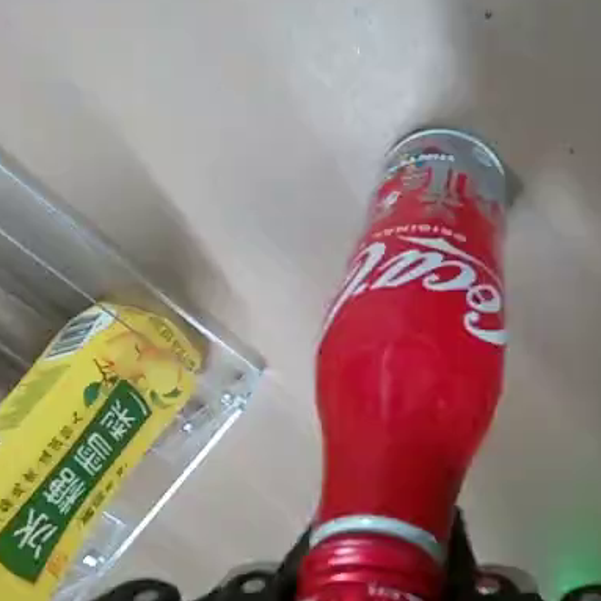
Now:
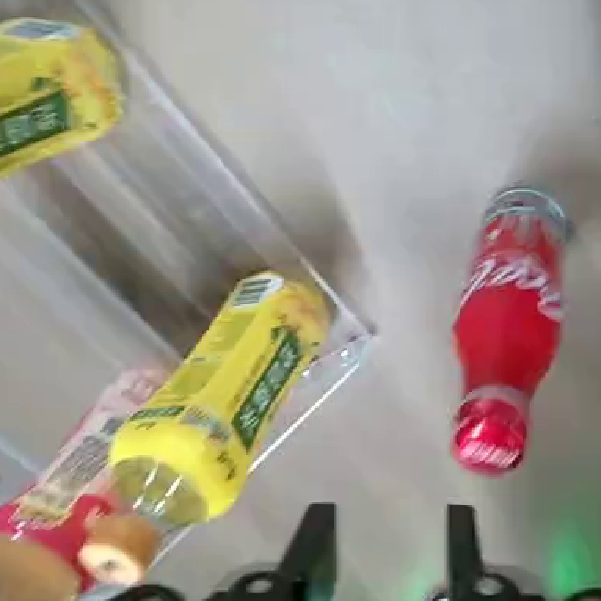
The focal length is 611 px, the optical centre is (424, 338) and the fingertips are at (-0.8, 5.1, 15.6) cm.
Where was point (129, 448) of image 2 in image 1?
out of view
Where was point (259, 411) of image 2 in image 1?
[59, 514]
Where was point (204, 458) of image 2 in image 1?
out of view
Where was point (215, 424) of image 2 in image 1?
out of view
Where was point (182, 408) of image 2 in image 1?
out of view
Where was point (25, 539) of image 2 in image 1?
out of view
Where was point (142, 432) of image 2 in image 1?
out of view
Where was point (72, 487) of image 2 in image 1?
out of view
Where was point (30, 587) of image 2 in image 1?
out of view
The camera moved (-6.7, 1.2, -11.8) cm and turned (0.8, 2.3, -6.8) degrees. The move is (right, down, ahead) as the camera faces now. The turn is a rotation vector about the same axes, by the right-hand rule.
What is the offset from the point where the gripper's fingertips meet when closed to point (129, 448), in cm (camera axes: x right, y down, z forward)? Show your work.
In image 1: out of view, so can't triangulate
Depth ~ 30.0 cm
Right of the camera = (x - centre x) * depth / focal length = (129 - 424) * 30.0 / 611 = -14.5 cm
Down from the camera = (y - centre y) * depth / focal length = (448 - 338) * 30.0 / 611 = 5.4 cm
Offset = (right, down, depth) - fingertips = (-14.5, 5.4, 30.0) - (-0.8, 5.1, 15.6) = (-13.7, 0.3, 14.4) cm
Is that point where the fingertips would close? no
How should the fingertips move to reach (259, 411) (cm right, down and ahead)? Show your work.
In image 1: (59, 514)
Lens distortion: small
With the camera's turn undone = (59, 514) rotated by (-0.8, -2.3, 6.8) degrees = (4, 481)
Parallax in x = 4 - 259 = -255 px
Pixels from centre = 4 - 424 = -420 px
Depth = (focal length * move right - pixels from centre * move ahead) / parallax = (611 * (-6.7) - (-420) * (-11.8)) / (-255) = (-4093.7 - 4956) / (-255) = -9049.7 / (-255) = 35.5 cm
Right of the camera = (x - centre x) * depth / focal length = (259 - 424) * 35.5 / 611 = -9.6 cm
Down from the camera = (y - centre y) * depth / focal length = (411 - 338) * 35.5 / 611 = 4.2 cm
Offset = (right, down, depth) - fingertips = (-9.6, 4.2, 35.5) - (-0.8, 5.1, 15.6) = (-8.8, -0.9, 19.9) cm
Is that point where the fingertips would close? no
